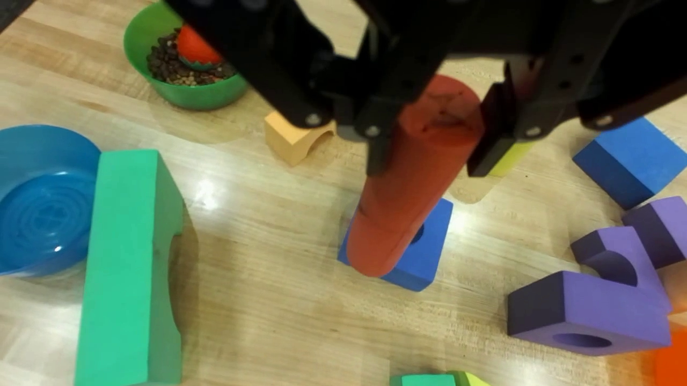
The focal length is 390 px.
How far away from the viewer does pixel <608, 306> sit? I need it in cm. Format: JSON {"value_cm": 33.3}
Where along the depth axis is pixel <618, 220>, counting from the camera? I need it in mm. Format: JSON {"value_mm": 489}
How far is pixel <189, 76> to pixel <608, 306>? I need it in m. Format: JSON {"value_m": 0.492}
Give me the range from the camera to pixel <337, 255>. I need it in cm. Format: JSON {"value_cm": 41.9}
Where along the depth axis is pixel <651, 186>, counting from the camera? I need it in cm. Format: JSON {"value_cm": 46.2}
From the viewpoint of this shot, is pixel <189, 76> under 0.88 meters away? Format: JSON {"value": true}
